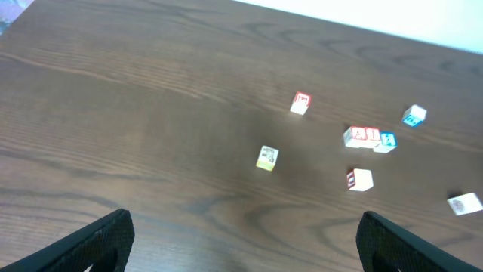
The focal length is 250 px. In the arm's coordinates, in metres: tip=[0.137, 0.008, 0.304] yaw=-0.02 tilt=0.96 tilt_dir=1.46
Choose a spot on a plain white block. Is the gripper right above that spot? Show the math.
Plain white block: at (359, 177)
Going straight down, the gripper lands at: (214, 257)
Gap right in the image ≈ 0.247 m
Gap up in the image ≈ 0.131 m
Image right, in the arm's axes = (cos(yaw), sin(yaw)) = (cos(-0.02), sin(-0.02)) = (1.000, -0.020)
Image up, in the arm's axes = (-sin(yaw), cos(yaw)) = (0.020, 1.000)
Move = gap right × image right + gap up × image up = 0.247 × (1.000, -0.020) + 0.131 × (0.020, 1.000) = (0.250, 0.126) m
Goal = tip + move = (0.137, 0.008) + (0.250, 0.126) = (0.387, 0.134) m
Length of the move = √(0.250² + 0.126²) = 0.280 m
Lined up (within 0.02 m)? 0.280 ≥ 0.02, so no
